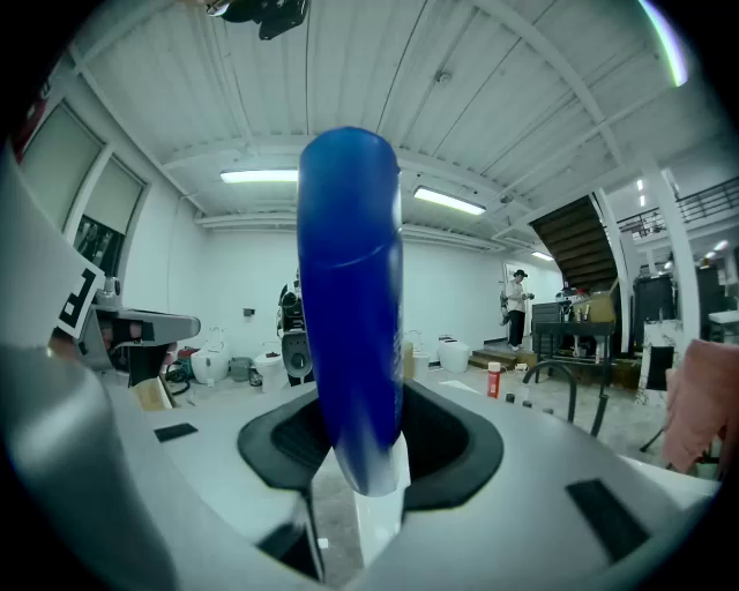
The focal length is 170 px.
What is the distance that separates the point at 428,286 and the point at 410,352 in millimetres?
1607

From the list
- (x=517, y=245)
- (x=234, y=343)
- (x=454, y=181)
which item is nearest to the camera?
(x=454, y=181)

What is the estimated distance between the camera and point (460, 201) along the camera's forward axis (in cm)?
210.3

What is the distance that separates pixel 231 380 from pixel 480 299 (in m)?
5.188

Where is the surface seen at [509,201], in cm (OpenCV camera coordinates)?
(195.2, -125.3, 187.3)

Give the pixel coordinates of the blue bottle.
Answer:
[349,313]

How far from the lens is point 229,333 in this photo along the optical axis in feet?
8.192

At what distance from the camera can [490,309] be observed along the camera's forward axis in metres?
3.741

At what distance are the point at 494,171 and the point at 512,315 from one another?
2665mm

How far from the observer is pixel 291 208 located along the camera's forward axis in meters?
2.600

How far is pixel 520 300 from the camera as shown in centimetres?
286.3

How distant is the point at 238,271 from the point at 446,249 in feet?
13.877

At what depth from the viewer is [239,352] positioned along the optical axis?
2493mm

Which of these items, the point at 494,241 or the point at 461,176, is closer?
the point at 461,176

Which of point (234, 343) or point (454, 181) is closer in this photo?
point (454, 181)

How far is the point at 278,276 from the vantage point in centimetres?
283.6

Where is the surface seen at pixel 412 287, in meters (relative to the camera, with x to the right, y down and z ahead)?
(0.852, -0.066, 3.360)

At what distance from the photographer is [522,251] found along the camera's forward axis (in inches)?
153.07
